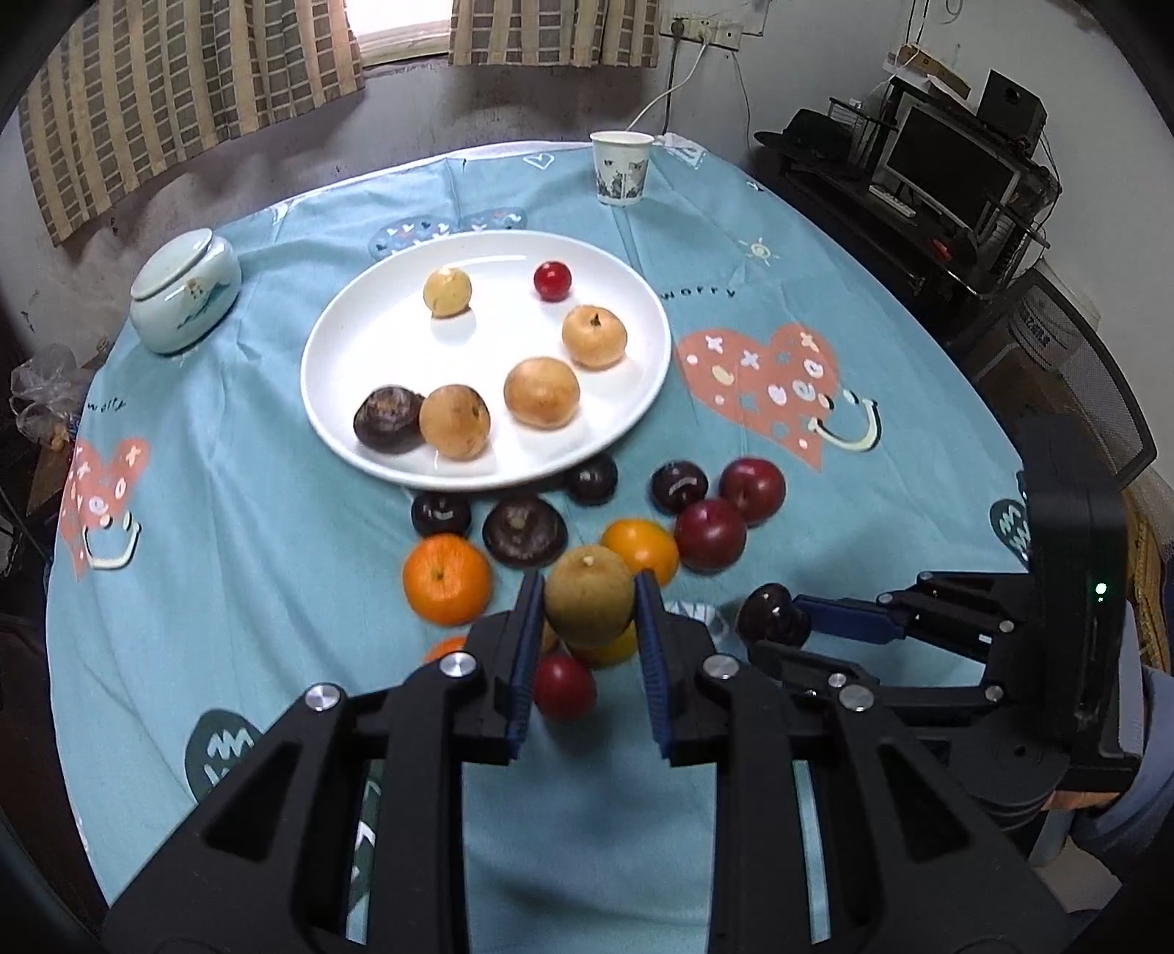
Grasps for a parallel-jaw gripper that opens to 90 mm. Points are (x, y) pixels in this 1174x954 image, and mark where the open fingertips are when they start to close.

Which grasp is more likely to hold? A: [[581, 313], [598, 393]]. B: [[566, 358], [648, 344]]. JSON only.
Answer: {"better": "A", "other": "blocked"}

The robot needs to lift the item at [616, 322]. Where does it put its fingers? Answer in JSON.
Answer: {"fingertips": [[546, 345], [639, 357]]}

